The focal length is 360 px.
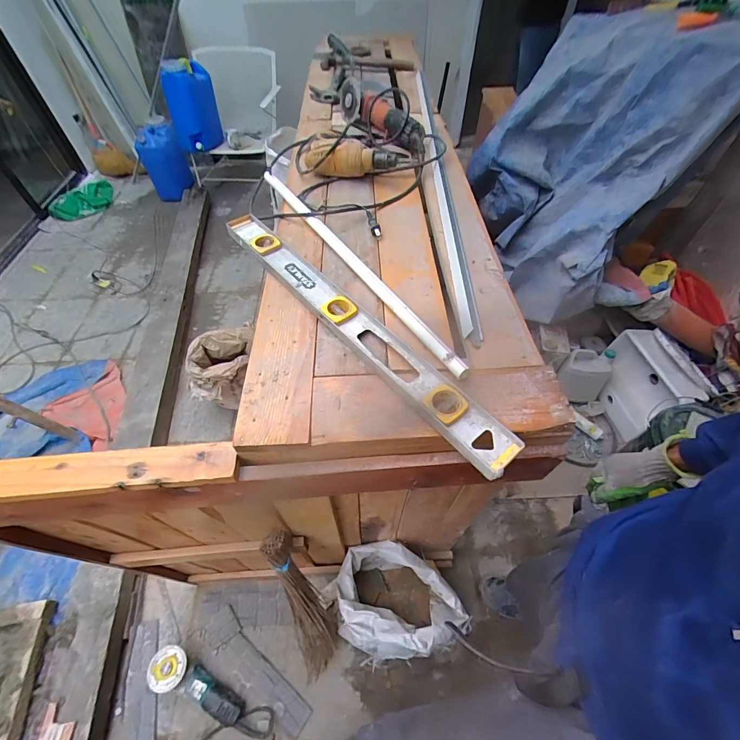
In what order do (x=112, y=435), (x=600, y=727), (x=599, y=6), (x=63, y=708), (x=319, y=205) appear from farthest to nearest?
1. (x=599, y=6)
2. (x=112, y=435)
3. (x=63, y=708)
4. (x=319, y=205)
5. (x=600, y=727)

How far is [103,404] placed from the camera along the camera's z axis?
4.981 ft

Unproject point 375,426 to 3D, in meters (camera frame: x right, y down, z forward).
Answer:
(0.007, 0.069, 0.441)

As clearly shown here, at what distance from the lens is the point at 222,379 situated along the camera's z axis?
4.393 feet

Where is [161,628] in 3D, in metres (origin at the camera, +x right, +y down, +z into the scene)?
(-0.627, 0.778, 1.083)

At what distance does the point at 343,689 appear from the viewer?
1021 millimetres

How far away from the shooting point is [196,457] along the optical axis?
43.4 centimetres

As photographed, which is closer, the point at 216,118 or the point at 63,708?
the point at 63,708

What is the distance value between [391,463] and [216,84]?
8.745 ft

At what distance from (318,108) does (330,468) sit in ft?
3.349

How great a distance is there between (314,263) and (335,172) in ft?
0.979

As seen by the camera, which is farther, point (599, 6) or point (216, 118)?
point (216, 118)

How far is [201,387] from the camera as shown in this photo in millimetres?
1362

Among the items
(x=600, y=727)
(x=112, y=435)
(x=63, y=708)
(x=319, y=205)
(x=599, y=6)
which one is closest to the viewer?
(x=600, y=727)

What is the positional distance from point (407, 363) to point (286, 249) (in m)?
0.306

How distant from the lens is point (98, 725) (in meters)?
0.915

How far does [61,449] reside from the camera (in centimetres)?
139.9

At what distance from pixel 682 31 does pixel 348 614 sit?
205.2cm

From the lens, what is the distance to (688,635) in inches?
10.03

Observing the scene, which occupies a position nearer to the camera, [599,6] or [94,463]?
[94,463]

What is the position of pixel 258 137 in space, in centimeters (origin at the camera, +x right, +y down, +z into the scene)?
(-74.8, -156.4, 242.6)

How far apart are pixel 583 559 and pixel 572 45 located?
1.983 metres

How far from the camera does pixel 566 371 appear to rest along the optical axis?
58.20 inches
